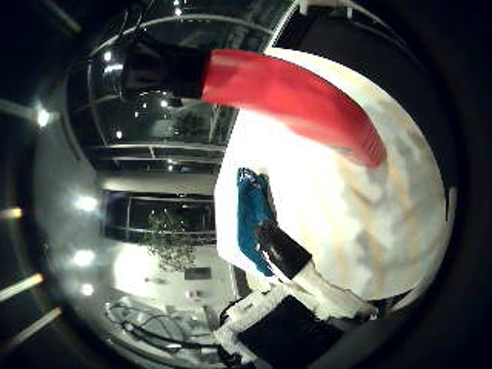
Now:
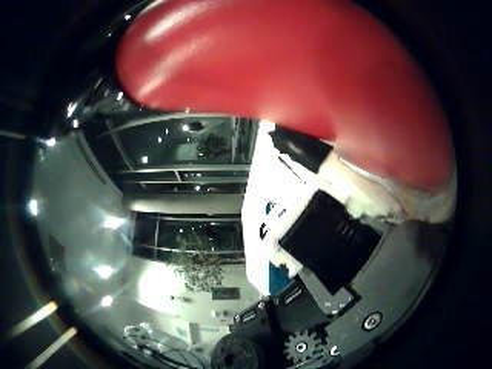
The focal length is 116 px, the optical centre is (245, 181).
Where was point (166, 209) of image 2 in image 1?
[139, 188]
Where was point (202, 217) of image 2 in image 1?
[175, 197]
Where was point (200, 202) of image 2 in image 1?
[174, 181]
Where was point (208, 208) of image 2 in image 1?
[181, 188]
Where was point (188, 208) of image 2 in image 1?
[161, 187]
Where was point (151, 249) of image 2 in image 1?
[123, 230]
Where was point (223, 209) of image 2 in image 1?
[196, 190]
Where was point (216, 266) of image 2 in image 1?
[188, 246]
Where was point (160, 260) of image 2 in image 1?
[133, 241]
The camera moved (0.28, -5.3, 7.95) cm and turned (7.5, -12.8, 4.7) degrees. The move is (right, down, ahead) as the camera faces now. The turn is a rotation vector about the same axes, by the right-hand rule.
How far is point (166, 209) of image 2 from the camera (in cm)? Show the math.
Same point in image 1: (139, 188)
Lens distortion: too large to triangulate
Depth ≈ 262.5 cm
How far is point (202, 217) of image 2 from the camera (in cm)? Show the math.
Same point in image 1: (175, 197)
Lens distortion: too large to triangulate
Depth ≈ 361.1 cm
